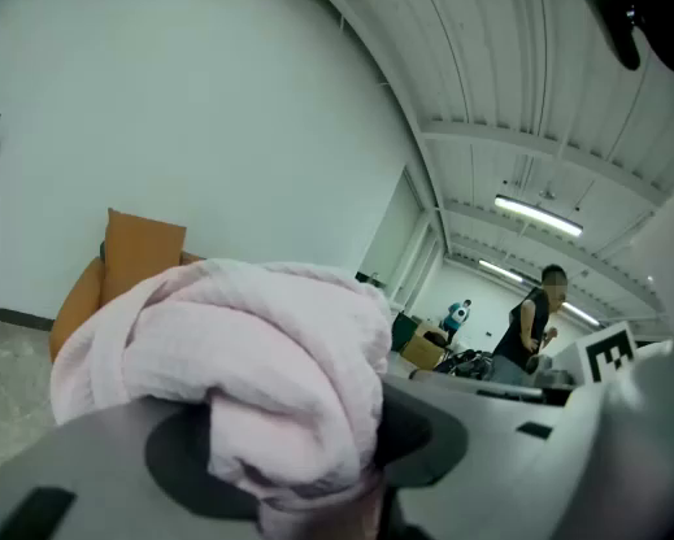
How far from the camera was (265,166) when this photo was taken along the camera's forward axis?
108.0 cm

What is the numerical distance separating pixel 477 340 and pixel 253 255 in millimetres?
5893

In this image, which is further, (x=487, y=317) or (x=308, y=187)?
(x=487, y=317)

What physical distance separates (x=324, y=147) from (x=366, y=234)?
1.065 metres

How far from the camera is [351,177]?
1666 mm

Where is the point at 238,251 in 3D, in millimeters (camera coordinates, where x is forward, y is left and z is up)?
(1141, 622, 125)

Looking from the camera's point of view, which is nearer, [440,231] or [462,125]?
[462,125]

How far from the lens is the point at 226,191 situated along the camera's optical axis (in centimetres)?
96.1

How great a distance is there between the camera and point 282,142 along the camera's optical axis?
3.592ft

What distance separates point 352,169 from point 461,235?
13.034ft

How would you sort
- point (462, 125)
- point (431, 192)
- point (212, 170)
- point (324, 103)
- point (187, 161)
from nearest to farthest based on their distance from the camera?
1. point (187, 161)
2. point (212, 170)
3. point (324, 103)
4. point (462, 125)
5. point (431, 192)

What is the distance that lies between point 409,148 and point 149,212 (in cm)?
265.8

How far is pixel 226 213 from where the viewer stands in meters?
1.007

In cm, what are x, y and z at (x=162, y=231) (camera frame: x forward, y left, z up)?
(70.0, 80.3, 19.1)

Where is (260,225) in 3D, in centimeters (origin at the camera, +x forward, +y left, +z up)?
(120.1, 49.5, 29.9)

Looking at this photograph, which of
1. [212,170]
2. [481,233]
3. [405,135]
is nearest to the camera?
[212,170]

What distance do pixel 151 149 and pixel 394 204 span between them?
2708 mm

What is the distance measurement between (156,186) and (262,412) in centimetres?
114.6

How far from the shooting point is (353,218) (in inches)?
74.95

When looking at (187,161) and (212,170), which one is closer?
(187,161)

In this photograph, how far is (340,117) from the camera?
1334 mm

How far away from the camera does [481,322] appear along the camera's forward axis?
4691 millimetres

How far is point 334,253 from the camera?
187.3 centimetres
